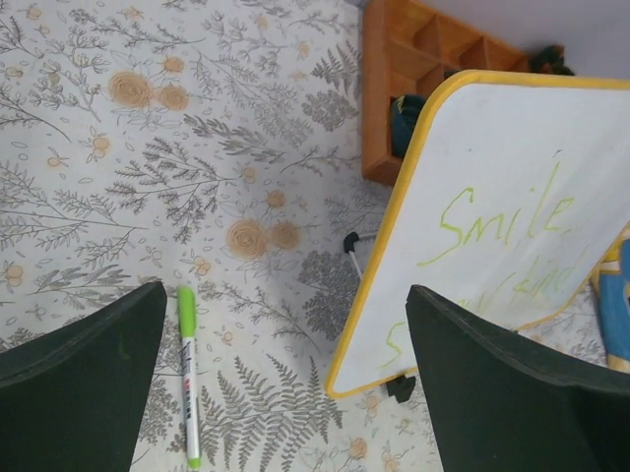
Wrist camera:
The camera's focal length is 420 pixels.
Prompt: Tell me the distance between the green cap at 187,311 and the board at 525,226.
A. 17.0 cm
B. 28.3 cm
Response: B

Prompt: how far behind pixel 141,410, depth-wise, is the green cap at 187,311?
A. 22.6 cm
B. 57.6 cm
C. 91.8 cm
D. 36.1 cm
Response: A

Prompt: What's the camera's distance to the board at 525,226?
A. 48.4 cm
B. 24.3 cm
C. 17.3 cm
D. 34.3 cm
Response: D

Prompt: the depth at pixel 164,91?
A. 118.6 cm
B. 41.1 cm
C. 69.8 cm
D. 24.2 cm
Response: B

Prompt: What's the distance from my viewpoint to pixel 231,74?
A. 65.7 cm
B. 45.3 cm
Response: B

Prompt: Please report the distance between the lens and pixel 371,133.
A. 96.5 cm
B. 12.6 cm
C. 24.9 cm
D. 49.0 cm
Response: D

